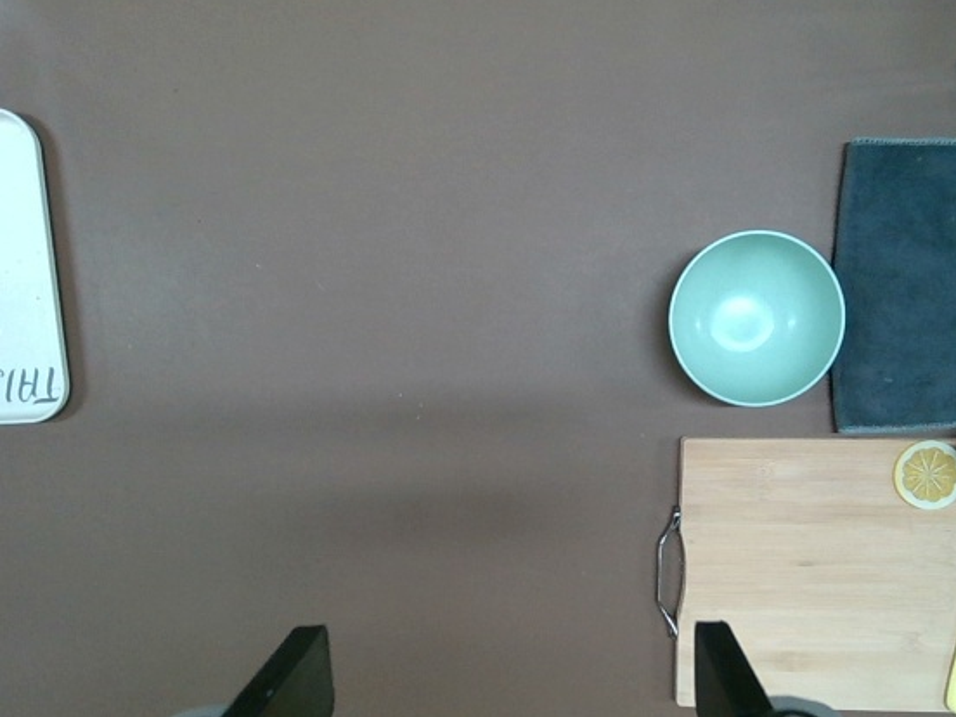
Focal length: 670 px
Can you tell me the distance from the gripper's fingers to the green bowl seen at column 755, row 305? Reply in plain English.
About 44.0 cm straight-line.
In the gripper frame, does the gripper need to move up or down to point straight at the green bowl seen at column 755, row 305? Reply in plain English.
It's up in the gripper's frame.
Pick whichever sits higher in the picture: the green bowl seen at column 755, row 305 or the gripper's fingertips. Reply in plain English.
The green bowl seen at column 755, row 305 is higher in the picture.
